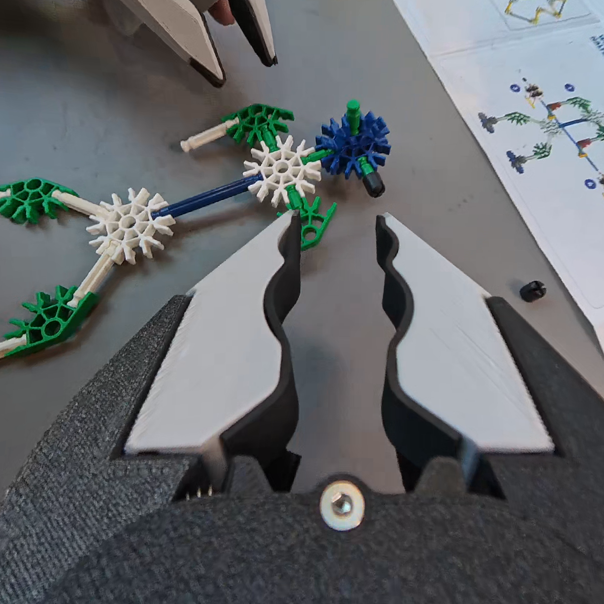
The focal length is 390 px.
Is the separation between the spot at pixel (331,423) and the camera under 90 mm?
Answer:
No.
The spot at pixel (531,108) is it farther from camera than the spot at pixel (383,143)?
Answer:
Yes.
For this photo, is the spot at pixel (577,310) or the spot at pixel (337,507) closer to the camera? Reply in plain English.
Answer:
Should be the spot at pixel (337,507).
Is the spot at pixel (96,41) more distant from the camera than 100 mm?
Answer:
Yes.
